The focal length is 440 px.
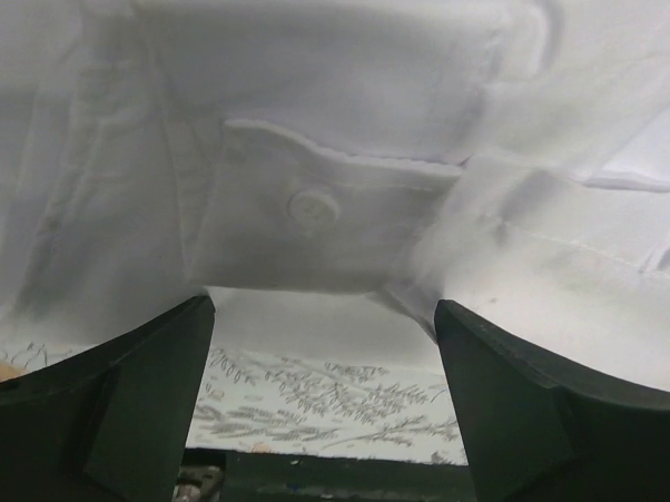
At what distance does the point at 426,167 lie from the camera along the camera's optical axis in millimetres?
122

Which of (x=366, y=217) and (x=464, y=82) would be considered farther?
(x=366, y=217)

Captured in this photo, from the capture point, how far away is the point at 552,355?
3.70 inches

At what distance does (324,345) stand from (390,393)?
52 mm

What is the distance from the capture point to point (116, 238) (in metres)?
0.133

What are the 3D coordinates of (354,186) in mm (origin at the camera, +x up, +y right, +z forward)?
(18, 5, 124)

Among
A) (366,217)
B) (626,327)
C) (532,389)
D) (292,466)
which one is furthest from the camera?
(292,466)

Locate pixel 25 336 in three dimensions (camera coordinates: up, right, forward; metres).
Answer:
(-0.033, -0.118, 0.161)

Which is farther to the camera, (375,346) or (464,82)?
(375,346)

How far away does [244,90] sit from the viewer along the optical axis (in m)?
0.107

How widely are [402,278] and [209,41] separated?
9.2cm

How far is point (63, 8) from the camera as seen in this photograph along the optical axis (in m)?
0.089

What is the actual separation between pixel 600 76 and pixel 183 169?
0.109 m

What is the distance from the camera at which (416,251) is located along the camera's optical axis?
0.142 metres

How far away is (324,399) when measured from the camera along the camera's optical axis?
0.204 metres

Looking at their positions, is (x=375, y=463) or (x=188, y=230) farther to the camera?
(x=375, y=463)

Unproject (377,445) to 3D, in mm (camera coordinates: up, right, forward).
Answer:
(-110, 24, 245)

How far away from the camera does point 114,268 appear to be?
0.462 feet

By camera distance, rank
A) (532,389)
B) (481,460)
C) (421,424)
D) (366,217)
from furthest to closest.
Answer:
1. (421,424)
2. (366,217)
3. (481,460)
4. (532,389)

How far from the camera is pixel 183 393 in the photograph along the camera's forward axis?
0.119 m

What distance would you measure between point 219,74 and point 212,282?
0.227ft

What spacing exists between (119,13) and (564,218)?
0.131 m

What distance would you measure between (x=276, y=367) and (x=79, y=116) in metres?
0.120
